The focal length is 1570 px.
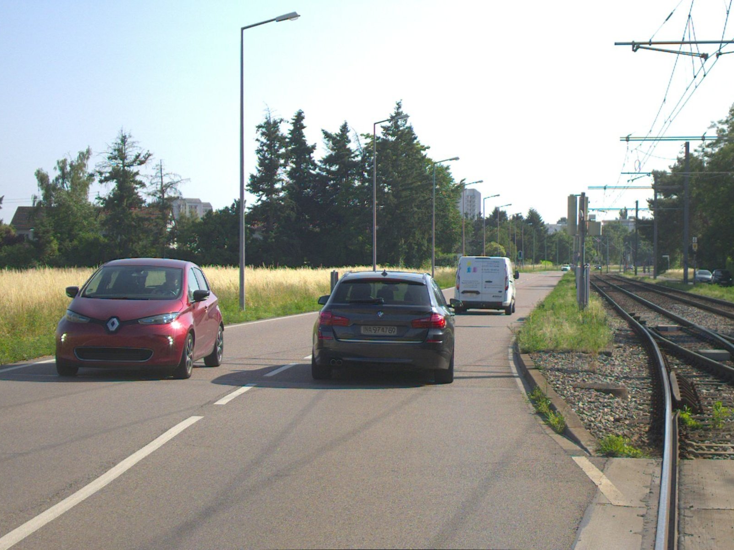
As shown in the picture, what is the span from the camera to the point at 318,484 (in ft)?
34.8

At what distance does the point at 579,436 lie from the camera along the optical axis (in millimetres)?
14203

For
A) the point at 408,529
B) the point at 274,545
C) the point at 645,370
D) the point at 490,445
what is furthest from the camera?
the point at 645,370

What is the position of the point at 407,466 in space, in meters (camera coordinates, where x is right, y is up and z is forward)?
(0.30, -1.42, 11.76)

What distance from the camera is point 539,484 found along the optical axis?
10827 millimetres

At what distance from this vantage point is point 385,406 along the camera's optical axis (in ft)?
55.8

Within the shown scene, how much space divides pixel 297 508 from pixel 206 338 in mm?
11652

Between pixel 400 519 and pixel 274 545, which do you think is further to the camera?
pixel 400 519

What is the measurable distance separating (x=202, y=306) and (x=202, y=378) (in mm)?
1152

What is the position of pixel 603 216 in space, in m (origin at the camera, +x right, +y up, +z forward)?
(6.62, 1.64, 43.93)

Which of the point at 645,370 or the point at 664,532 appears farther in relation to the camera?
the point at 645,370

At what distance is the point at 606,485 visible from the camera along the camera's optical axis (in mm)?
10837

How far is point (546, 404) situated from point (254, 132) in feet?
93.2

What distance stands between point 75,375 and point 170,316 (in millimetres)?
1431

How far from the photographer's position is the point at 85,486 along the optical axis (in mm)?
10455

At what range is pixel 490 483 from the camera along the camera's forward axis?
10.9 m

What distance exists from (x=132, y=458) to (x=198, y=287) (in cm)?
1061

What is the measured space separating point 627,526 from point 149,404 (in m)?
8.21

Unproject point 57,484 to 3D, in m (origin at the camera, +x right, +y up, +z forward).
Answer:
(-2.05, -1.38, 10.44)

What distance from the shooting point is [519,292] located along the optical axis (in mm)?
52442

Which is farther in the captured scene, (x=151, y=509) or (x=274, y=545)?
(x=151, y=509)

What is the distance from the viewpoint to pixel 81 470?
11147 millimetres

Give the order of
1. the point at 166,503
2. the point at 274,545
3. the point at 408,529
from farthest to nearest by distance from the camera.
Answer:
the point at 166,503 → the point at 408,529 → the point at 274,545
